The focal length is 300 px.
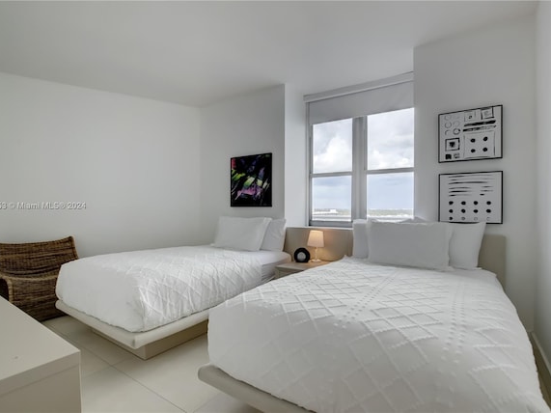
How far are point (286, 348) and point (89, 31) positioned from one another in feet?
9.87

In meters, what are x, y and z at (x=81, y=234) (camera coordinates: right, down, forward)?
(-2.44, 0.35, 3.78)

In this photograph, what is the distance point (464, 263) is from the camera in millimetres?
2503

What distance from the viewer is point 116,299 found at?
7.02ft

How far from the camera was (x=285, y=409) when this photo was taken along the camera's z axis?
133 centimetres

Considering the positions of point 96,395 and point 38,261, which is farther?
point 38,261

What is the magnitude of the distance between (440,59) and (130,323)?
345 centimetres

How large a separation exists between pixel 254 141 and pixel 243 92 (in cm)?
71

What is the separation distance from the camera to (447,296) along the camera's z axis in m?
1.66

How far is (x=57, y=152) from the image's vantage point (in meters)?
3.64

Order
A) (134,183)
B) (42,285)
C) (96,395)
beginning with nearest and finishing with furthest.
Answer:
(96,395)
(42,285)
(134,183)

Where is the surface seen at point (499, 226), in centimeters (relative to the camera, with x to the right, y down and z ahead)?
(193, 17, 264)

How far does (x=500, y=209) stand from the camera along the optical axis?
2.61 m

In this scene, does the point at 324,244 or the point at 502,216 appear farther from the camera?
the point at 324,244

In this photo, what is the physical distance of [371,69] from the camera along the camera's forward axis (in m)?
3.42

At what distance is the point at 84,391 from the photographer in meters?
1.88

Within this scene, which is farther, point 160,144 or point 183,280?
point 160,144

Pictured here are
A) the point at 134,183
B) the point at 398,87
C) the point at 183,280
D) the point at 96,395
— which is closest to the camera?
the point at 96,395

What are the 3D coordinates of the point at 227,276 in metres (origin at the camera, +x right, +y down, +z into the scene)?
(-0.43, 0.63, 2.72)

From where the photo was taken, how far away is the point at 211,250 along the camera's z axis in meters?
3.51

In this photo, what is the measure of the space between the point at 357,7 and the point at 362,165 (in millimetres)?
1898

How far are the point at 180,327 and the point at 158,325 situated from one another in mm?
187

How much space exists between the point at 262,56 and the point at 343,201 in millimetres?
1993
